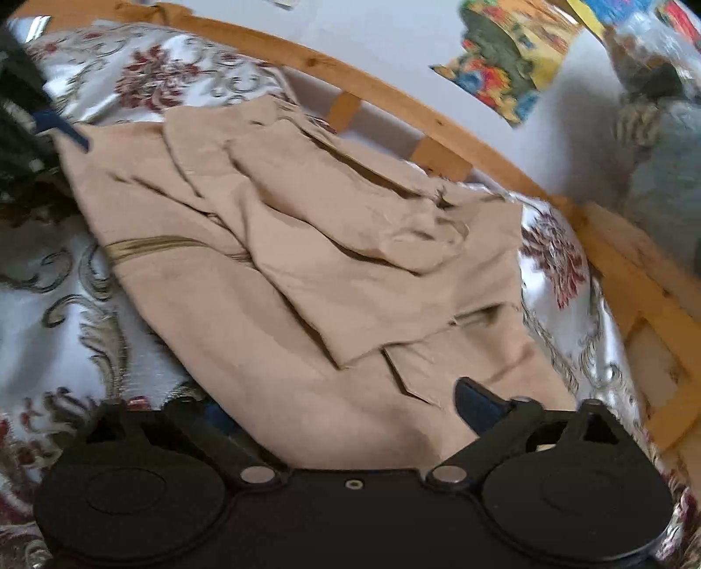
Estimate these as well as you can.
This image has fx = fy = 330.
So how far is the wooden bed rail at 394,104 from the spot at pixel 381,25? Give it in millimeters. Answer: 221
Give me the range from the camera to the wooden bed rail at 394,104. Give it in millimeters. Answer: 558
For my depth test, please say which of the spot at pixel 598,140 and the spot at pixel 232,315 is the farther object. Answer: spot at pixel 598,140
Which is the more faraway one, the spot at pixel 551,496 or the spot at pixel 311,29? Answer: spot at pixel 311,29
